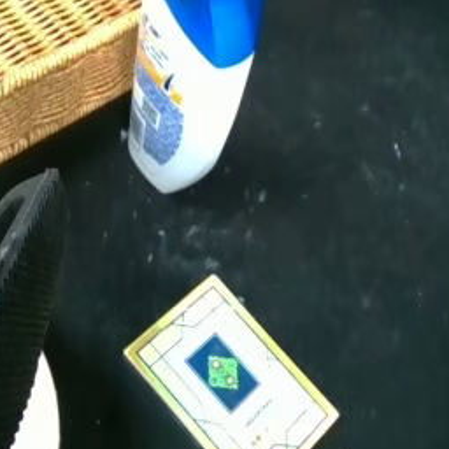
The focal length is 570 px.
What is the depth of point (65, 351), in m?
0.286
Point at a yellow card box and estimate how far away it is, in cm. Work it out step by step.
Position in the image: (242, 397)
Edge pixels: (188, 430), (281, 349)
Span in pixels = √((281 − 188)² + (430 − 349)²) = 123 px
Actual span ≈ 6.1 cm
Distance from the camera = focal length × actual span ÷ span in pixels = 570 × 6.1 ÷ 123 = 28.3 cm
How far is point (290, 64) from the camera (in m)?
0.388
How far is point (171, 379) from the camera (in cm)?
27.6
